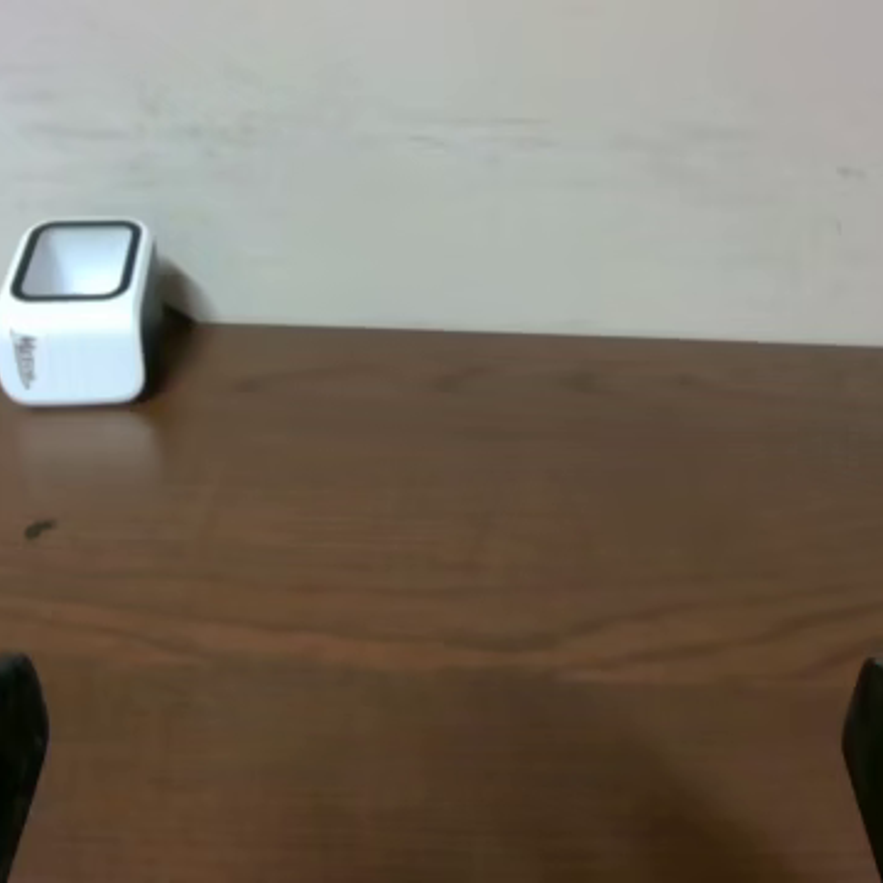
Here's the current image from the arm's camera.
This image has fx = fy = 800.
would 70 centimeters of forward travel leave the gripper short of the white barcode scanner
no
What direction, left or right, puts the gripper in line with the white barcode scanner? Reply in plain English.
Measured against the claw, the white barcode scanner lies left.
